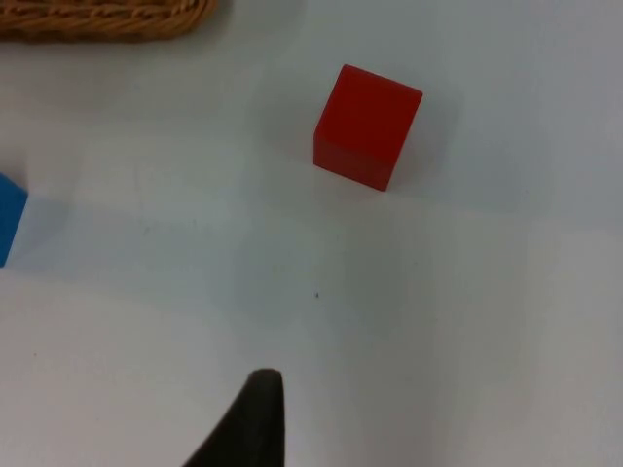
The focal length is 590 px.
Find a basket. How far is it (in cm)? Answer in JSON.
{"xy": [107, 17], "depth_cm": 33.6}
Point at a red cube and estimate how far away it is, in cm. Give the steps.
Location: (367, 126)
Edges: (344, 176), (382, 77)
Span in the image = sqrt((382 - 344)^2 + (176 - 77)^2) = 106 px
Physical span ≈ 6.3 cm
Depth = focal length * physical span / span in the image = 590 * 6.3 / 106 = 35.1 cm
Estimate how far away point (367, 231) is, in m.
0.365
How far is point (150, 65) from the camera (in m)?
0.392
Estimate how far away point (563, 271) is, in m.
0.360
